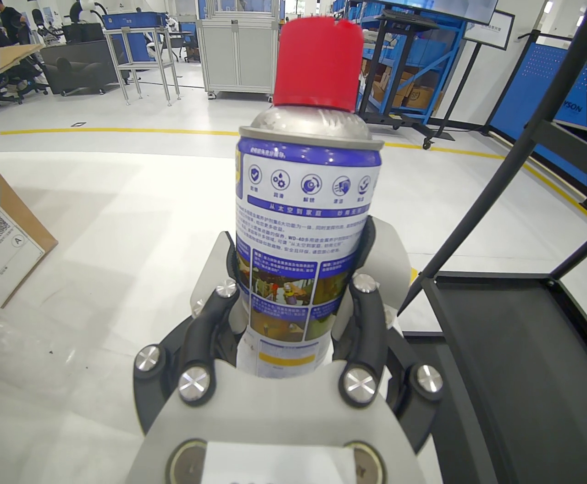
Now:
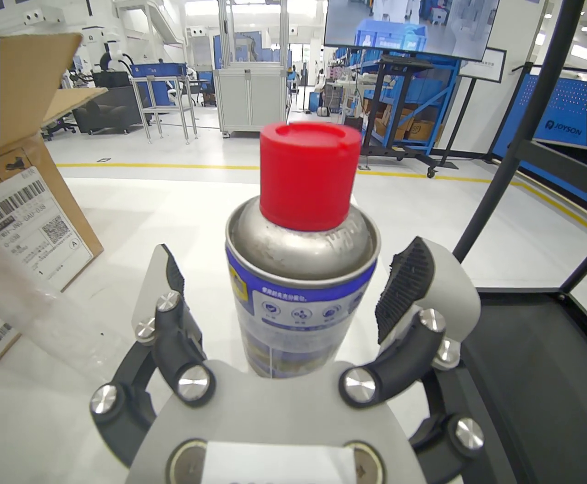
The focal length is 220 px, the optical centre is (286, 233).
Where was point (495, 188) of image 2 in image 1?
[506, 169]
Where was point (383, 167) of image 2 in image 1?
[378, 136]
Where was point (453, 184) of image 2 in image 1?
[448, 157]
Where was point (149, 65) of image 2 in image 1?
[124, 15]
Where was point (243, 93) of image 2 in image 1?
[229, 47]
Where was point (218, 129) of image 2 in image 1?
[202, 89]
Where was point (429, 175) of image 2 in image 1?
[425, 146]
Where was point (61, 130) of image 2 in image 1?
[32, 91]
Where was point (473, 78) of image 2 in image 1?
[478, 42]
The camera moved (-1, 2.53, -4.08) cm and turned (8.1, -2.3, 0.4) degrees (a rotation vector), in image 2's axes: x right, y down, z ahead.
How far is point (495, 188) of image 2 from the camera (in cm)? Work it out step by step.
Same point in image 1: (506, 169)
Lens distortion: too large to triangulate
Estimated depth ≈ 34.0 cm
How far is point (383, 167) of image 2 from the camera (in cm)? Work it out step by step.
Same point in image 1: (378, 136)
Lens distortion: small
With the camera's turn undone = (378, 136) rotated by (-8.1, 2.3, -0.4) degrees = (383, 169)
Shift in y = 169 - 167 = 2 px, too small to triangulate
Estimated depth ≈ 229.8 cm
